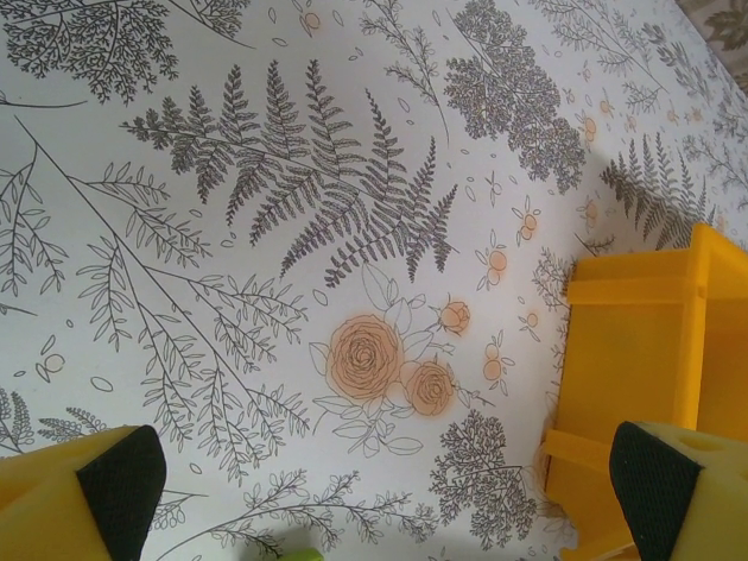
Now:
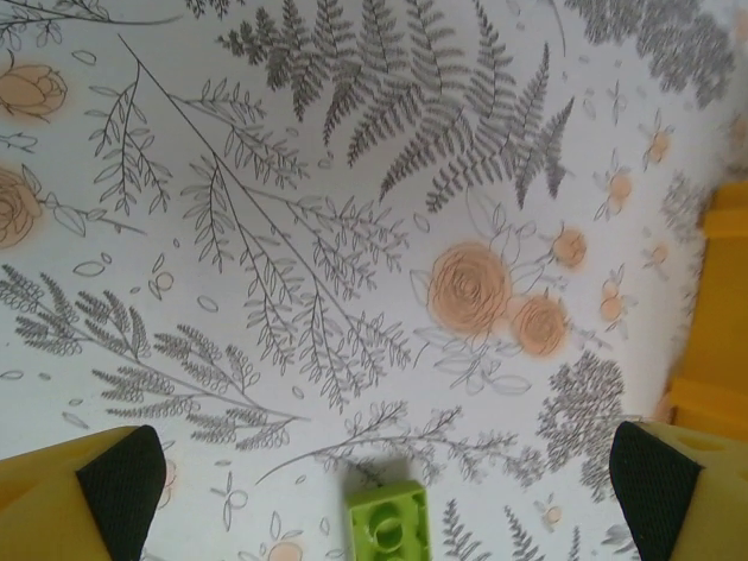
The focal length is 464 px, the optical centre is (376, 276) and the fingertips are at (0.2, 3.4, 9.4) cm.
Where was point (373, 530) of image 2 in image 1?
out of view
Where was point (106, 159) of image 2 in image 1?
out of view
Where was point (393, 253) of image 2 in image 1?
[293, 327]
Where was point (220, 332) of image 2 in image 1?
[114, 412]
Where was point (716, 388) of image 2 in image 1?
[579, 438]
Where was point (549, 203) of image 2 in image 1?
[437, 277]
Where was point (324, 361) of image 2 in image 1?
[223, 435]
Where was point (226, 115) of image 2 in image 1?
[128, 197]
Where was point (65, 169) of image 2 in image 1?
out of view
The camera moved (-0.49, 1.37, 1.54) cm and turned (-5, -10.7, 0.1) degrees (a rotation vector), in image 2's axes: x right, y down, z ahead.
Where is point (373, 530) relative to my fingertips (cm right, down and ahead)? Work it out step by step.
In image 1: out of view, so can't triangulate
Depth by eye ~ 17.5 cm
Right of the camera = (x - centre x) * depth / focal length = (373 - 376) * 17.5 / 464 = -0.1 cm
Down from the camera = (y - centre y) * depth / focal length = (530 - 276) * 17.5 / 464 = 9.6 cm
Offset = (right, down, depth) - fingertips = (-0.1, 9.6, 17.5) - (0.2, 3.4, 9.4) = (-0.3, 6.2, 8.1) cm
Between the fingers? no
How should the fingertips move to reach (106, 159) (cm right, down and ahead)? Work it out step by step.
In image 1: out of view, so can't triangulate
Depth by eye ~ 15.6 cm
Right of the camera = (x - centre x) * depth / focal length = (106 - 376) * 15.6 / 464 = -9.1 cm
Down from the camera = (y - centre y) * depth / focal length = (159 - 276) * 15.6 / 464 = -3.9 cm
Offset = (right, down, depth) - fingertips = (-9.1, -3.9, 15.6) - (0.2, 3.4, 9.4) = (-9.3, -7.3, 6.2) cm
Between the fingers? no
